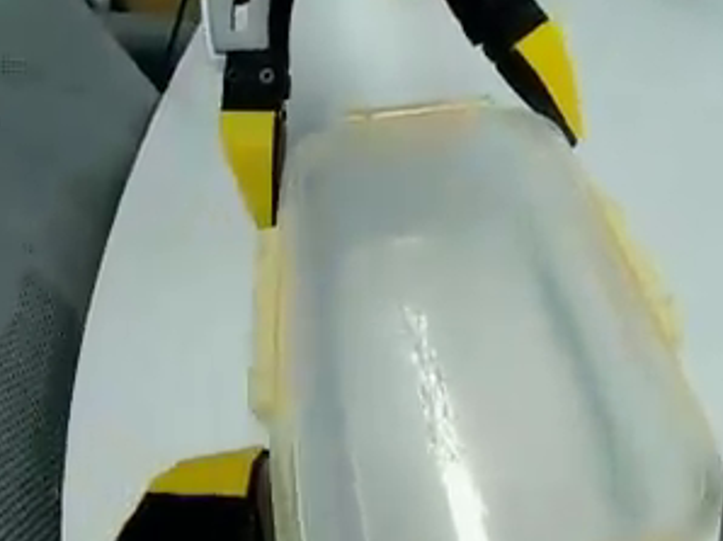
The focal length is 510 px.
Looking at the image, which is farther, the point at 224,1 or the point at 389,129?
the point at 389,129

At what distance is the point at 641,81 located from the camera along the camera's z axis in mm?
321

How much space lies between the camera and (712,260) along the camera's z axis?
0.215 m

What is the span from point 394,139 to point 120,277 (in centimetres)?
17.5

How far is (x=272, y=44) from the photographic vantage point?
0.172 m

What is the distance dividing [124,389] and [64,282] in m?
0.101

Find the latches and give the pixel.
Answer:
(644, 282)

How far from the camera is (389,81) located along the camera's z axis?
353 millimetres

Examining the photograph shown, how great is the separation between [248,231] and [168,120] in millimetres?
155

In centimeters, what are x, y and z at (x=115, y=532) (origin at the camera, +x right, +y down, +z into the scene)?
(-11.1, 11.2, 18.1)

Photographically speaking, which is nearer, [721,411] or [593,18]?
[721,411]

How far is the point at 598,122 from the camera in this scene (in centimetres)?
29.5

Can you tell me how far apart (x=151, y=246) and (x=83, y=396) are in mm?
96

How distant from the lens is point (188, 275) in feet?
0.861

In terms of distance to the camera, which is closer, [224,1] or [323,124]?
[224,1]

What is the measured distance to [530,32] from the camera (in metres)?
0.173

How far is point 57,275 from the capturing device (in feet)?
0.908

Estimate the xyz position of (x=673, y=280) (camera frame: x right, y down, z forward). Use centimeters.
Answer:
(14.8, 0.8, 21.3)
